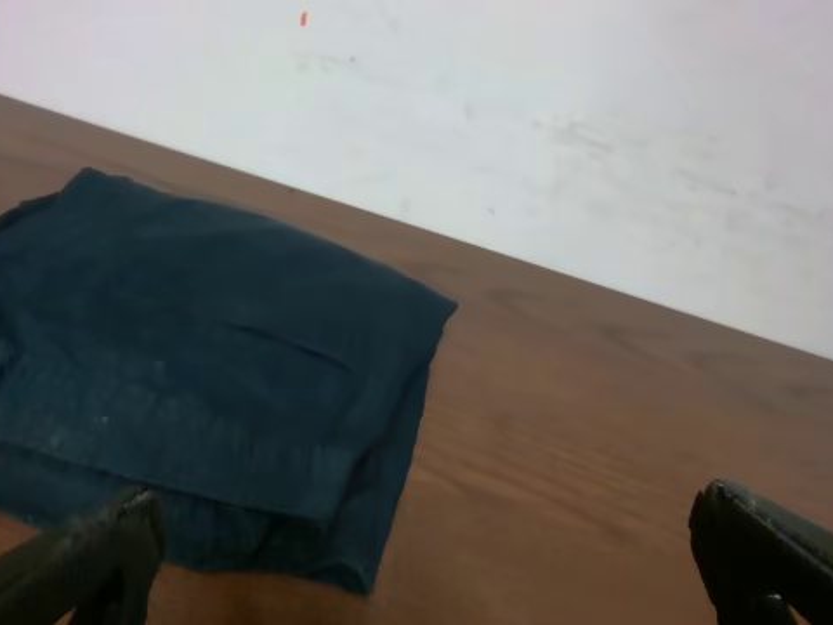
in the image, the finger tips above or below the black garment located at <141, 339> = below
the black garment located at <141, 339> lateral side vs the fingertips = left
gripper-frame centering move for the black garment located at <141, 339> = left 0.144 m, down 0.063 m
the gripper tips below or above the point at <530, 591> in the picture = above
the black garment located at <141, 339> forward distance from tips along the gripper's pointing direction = 0.176 m
